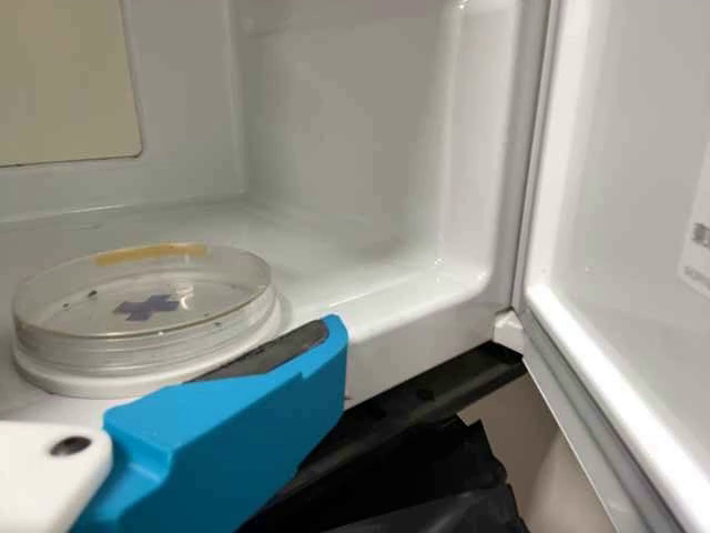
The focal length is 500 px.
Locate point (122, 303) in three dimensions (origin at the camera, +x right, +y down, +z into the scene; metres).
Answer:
(-0.096, 0.016, 0.207)

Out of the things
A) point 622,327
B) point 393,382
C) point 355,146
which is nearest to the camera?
point 622,327

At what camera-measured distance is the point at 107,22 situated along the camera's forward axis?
33.1 centimetres

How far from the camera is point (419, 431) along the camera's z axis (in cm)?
23.2

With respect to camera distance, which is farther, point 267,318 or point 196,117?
point 196,117

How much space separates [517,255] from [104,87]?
0.292m

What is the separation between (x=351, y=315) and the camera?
213 mm

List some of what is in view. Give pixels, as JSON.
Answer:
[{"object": "clear lidded petri dish", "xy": [150, 305]}]

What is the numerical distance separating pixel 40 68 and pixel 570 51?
0.312m

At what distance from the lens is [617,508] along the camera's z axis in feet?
0.462

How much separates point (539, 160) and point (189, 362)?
15.5 cm

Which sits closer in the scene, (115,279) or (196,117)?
(115,279)

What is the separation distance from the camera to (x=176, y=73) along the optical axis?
1.192ft

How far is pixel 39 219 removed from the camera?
34.1 centimetres

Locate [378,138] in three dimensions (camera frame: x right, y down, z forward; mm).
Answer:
(13, -72, 282)

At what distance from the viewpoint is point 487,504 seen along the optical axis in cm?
21.1

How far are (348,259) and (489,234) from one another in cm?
8.4

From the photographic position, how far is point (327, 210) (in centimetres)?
33.4
